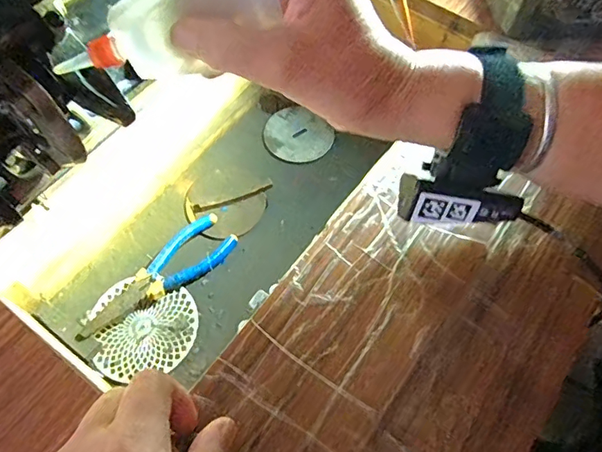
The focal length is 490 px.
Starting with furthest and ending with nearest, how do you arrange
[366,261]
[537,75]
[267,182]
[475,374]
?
[267,182]
[366,261]
[475,374]
[537,75]

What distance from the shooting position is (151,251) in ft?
1.797

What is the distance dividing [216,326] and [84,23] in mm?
318

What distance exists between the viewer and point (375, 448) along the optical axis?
27.1cm

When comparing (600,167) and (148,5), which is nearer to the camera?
(148,5)

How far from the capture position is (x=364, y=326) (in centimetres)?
30.6

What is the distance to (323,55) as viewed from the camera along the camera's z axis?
23.8 centimetres

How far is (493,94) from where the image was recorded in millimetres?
264

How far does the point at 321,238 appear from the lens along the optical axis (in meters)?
0.336

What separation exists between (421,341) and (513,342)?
0.191 ft

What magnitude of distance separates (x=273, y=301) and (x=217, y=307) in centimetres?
21.7

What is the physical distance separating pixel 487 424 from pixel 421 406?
1.53 inches

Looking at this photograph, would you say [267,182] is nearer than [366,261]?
No

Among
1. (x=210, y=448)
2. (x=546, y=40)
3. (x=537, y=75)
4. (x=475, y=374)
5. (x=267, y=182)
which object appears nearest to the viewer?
(x=210, y=448)

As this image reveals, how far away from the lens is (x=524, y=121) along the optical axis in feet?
0.873

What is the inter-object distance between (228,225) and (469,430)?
35.1 cm

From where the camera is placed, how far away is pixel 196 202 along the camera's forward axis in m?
0.574

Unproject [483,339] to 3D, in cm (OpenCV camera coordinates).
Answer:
(11.3, 7.0, 30.7)

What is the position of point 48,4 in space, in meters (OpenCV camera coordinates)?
(-0.120, -0.106, 0.226)

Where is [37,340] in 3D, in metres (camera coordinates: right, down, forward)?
(-0.161, 0.070, 0.288)

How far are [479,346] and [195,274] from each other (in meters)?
0.313

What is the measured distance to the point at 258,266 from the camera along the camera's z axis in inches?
21.24

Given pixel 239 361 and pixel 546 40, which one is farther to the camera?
pixel 546 40
